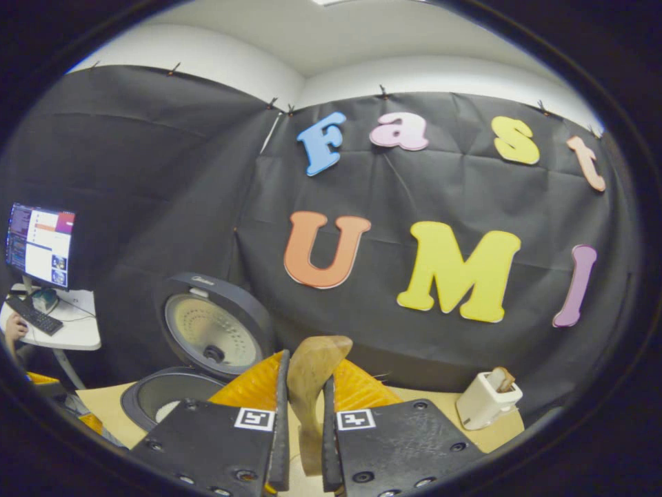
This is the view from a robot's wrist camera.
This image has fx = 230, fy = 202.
Find the depth of the surface at <223, 130>. No need to be exact. Answer: 97cm
Along the viewing direction, how far away is the surface at <194, 260>? No need to be exact. Answer: 91cm
Could you figure out which of the surface at <479, 337> and the surface at <207, 344> is farther away? Answer: the surface at <479, 337>
